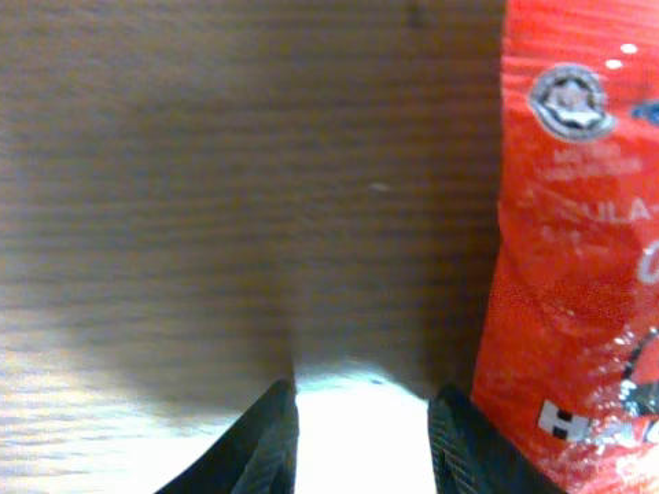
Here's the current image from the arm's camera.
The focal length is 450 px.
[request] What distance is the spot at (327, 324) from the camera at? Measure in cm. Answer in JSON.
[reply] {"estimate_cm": 9.5}
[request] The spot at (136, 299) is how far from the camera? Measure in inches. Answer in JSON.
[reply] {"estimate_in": 3.6}
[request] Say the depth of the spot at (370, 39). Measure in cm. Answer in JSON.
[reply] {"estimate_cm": 8.0}
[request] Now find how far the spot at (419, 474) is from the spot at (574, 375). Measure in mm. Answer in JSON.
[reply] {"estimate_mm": 51}
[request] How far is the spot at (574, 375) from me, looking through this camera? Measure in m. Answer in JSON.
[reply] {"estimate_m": 0.073}
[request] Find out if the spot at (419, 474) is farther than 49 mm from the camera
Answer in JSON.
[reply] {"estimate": true}
